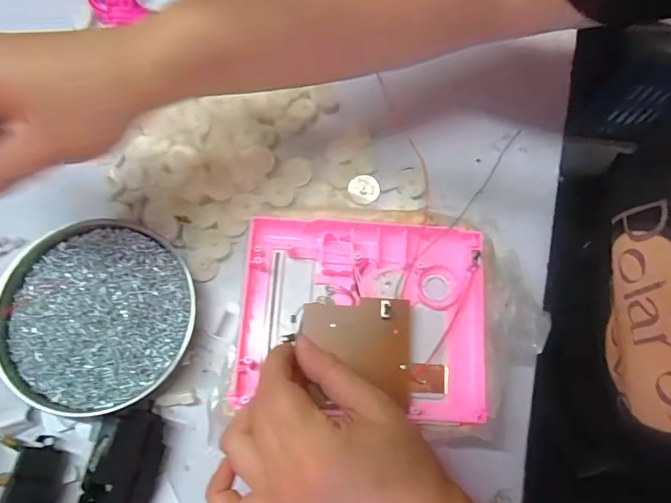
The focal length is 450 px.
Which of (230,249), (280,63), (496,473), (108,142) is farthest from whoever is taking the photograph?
(230,249)

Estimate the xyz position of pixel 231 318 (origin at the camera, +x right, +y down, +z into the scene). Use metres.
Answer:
(-0.077, 0.051, 0.337)

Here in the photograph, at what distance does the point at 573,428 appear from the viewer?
13.86 inches

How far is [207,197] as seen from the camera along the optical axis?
1.190ft

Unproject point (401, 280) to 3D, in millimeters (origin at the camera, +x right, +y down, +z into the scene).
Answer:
(47, 21, 319)

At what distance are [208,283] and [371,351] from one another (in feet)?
0.449

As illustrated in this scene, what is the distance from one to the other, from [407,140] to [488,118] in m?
0.076

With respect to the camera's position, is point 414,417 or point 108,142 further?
point 414,417

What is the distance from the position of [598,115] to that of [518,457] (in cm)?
82.7

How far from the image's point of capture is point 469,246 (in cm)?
32.2

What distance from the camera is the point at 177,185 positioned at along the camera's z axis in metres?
0.368

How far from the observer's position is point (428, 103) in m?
0.409

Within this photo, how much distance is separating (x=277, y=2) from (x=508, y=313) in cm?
23.7

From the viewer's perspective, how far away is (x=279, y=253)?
1.062 ft

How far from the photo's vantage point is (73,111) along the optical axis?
0.768 feet

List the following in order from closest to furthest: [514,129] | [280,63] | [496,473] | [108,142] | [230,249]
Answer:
[108,142] → [280,63] → [496,473] → [230,249] → [514,129]

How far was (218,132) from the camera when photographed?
0.374m

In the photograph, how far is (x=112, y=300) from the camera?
32.7 centimetres

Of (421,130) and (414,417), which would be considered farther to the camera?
(421,130)

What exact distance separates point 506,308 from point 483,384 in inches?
2.21

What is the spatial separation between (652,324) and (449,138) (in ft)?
0.759

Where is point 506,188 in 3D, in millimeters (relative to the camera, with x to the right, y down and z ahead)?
(144, -51, 386)

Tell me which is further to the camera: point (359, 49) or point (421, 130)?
point (421, 130)
